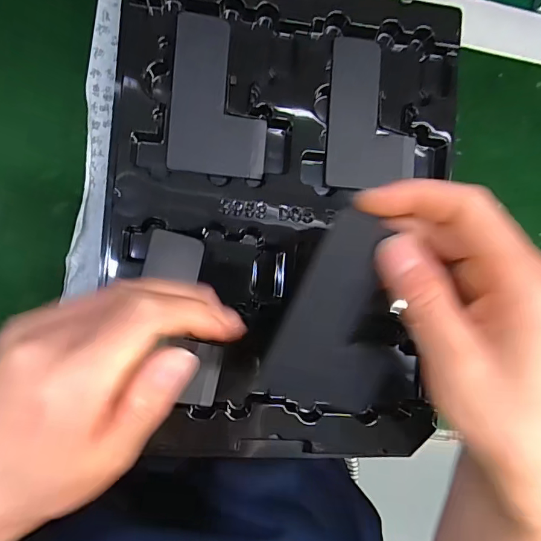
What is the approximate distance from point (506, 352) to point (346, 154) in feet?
0.522

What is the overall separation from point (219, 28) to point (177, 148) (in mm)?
79

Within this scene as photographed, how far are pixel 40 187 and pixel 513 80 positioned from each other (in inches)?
14.18

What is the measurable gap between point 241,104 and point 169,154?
5.4 cm

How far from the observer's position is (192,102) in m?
0.264

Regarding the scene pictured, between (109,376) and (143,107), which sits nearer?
(109,376)

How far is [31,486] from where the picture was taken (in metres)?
0.177

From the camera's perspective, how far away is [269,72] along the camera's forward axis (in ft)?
0.897

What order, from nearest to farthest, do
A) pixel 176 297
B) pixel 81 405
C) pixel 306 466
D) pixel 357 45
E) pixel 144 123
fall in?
pixel 81 405 < pixel 176 297 < pixel 144 123 < pixel 357 45 < pixel 306 466

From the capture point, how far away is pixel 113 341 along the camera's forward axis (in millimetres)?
166

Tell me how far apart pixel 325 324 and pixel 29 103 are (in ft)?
0.826

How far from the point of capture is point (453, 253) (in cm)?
17.8

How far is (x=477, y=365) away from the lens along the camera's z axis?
0.171 metres

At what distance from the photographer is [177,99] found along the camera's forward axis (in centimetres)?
26.2

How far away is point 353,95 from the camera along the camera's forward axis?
0.912 ft

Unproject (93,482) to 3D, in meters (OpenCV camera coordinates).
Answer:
(-0.078, 0.093, 0.191)

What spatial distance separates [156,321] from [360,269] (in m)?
0.090

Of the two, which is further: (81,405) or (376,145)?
(376,145)

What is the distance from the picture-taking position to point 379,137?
0.282 metres

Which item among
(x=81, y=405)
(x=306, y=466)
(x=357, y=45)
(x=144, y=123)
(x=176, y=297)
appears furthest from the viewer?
(x=306, y=466)

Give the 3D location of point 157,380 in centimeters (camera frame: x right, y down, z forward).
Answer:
(-4.5, 4.4, 17.4)

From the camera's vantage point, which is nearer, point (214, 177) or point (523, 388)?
point (523, 388)

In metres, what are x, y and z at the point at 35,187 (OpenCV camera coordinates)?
(-0.157, -0.055, 0.292)
